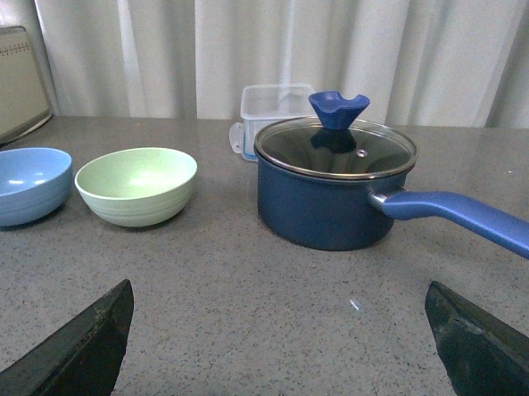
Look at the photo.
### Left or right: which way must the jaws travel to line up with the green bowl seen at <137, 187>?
Left, that's it.

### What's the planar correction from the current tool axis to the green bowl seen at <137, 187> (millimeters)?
It's 144 mm to the left and 131 mm down.

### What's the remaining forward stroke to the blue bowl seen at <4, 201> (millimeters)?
Something like 234 mm.

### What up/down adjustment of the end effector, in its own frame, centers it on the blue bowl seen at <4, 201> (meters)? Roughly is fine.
For the arm to point straight at the blue bowl seen at <4, 201>, its up/down shift in the end effector's frame is 0.10 m down.

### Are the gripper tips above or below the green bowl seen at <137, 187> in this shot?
The gripper tips appear below the green bowl seen at <137, 187> in the shot.

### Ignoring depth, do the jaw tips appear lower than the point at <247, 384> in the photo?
No.

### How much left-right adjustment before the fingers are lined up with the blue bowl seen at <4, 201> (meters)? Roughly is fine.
Maybe 0.25 m to the left.

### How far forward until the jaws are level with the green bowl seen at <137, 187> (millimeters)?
That'd be 328 mm.

